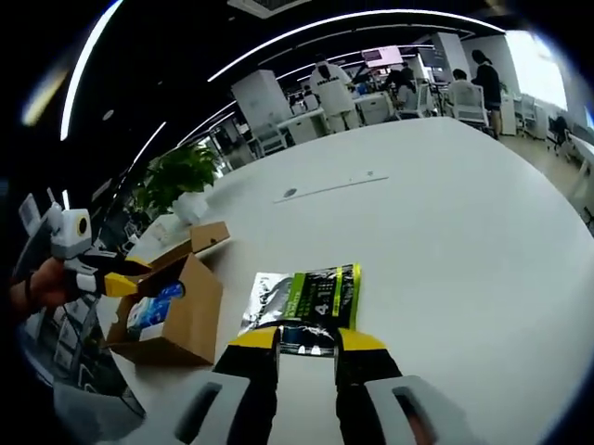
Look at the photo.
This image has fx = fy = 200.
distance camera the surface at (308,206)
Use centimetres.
41.8 centimetres

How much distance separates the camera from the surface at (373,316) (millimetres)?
189 millimetres

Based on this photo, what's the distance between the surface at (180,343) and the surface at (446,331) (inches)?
11.5 inches

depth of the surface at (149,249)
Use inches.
30.7 inches

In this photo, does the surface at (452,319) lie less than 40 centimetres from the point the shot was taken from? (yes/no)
Yes

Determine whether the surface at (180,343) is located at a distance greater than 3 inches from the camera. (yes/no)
Yes

